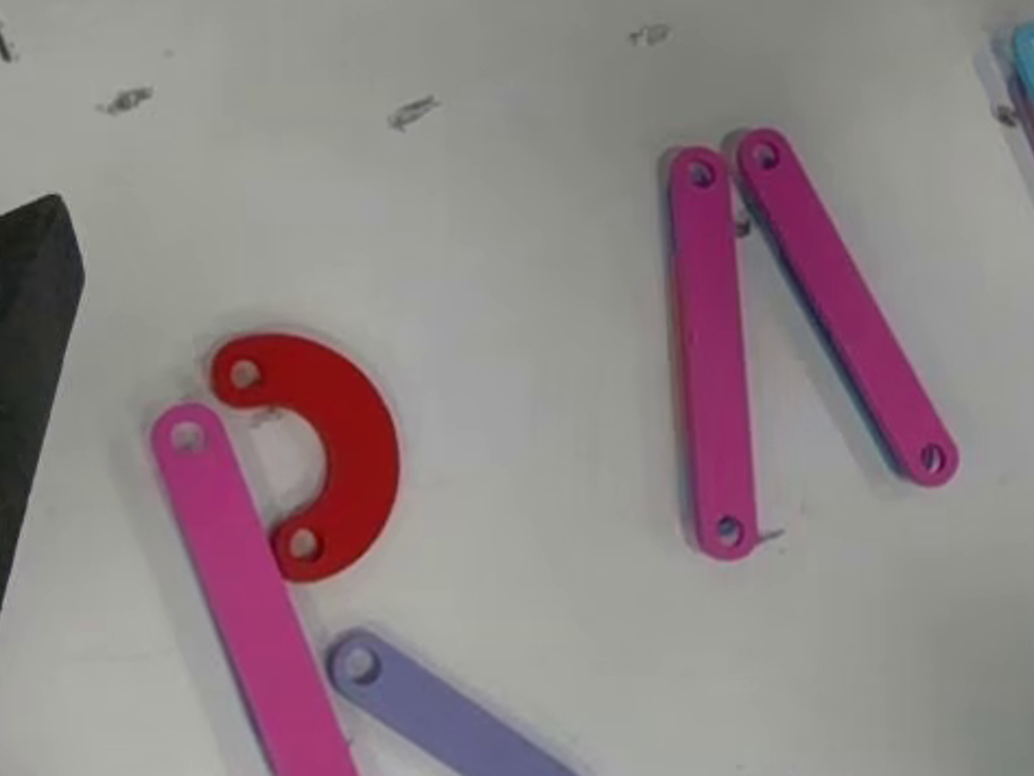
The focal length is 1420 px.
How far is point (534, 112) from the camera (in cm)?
45.0
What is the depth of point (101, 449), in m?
0.385
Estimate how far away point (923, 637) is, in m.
0.457
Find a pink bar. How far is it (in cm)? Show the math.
Pixel: (696, 186)
Endpoints: (693, 147), (728, 559)
Size in pixels = √((728 - 693)² + (559 - 147)²) = 413 px
True size ≈ 13.1 cm
Depth = focal length · true size / size in pixels = 1420 · 13.1 / 413 = 45.0 cm
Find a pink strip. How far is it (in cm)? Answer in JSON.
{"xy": [250, 597], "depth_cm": 37.8}
